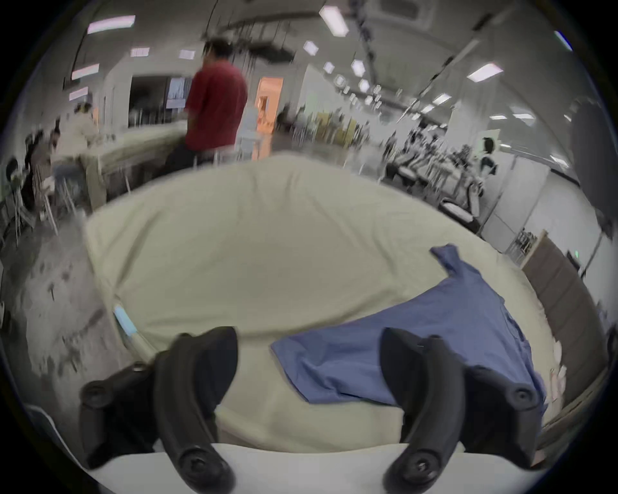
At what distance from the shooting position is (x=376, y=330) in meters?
0.21

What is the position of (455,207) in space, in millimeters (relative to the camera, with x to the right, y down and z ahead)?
(2212, -603, 2146)

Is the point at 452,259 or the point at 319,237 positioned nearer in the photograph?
the point at 319,237

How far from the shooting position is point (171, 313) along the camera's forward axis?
6.53 inches

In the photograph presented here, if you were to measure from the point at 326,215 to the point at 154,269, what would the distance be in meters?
0.38

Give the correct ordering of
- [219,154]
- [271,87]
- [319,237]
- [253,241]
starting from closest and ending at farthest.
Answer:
[253,241] → [319,237] → [219,154] → [271,87]

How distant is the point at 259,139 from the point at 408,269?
7.994 ft

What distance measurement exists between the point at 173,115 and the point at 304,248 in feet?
17.46

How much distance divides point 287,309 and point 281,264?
8.2cm

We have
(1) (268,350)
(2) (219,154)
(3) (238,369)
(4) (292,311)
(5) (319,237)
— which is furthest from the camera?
(2) (219,154)

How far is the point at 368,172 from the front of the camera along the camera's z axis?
3.69 metres

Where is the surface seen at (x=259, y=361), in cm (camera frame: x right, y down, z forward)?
(-5.1, 11.5, 15.8)

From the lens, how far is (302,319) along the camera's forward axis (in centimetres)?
20.8

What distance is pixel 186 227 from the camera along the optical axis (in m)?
0.29

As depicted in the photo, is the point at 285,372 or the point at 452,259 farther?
the point at 452,259

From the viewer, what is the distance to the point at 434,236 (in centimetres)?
51.7

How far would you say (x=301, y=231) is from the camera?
14.25 inches

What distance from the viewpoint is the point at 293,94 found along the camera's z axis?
5.18 metres

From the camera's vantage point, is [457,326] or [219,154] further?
[219,154]

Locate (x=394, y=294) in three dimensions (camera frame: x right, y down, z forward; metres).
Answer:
(0.140, 0.077, 0.273)

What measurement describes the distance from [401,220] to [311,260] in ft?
1.31

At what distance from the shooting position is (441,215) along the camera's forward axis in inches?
30.60

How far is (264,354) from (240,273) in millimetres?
120
